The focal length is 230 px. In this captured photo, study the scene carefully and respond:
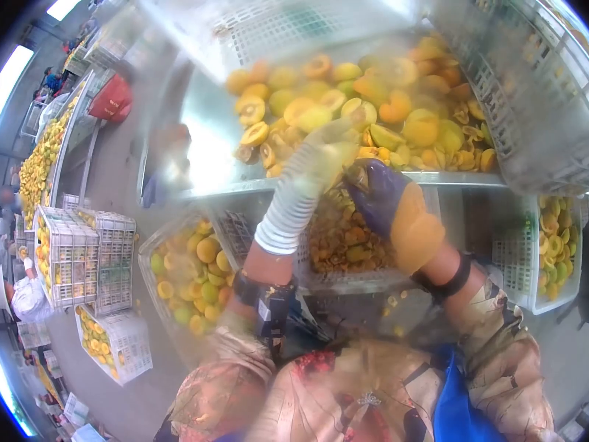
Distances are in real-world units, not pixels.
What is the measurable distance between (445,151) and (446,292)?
0.227 m

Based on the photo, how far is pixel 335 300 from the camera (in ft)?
2.440

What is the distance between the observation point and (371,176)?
0.802 ft

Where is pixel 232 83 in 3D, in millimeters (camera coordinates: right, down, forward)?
(-136, -295, 407)

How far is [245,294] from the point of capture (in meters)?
0.263

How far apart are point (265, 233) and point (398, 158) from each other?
22.1 cm

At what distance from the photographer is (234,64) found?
17.63 inches

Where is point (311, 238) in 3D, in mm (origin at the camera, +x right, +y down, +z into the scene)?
(54, 56, 718)

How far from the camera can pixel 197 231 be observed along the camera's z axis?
0.626m

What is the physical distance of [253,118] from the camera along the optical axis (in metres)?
0.395

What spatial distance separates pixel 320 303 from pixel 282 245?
0.565 meters

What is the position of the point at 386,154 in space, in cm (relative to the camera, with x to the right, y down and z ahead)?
(13.6, -10.0, 30.6)

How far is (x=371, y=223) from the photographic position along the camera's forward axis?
255 millimetres

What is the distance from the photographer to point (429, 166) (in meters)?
0.303

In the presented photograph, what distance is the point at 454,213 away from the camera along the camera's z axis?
0.706 meters
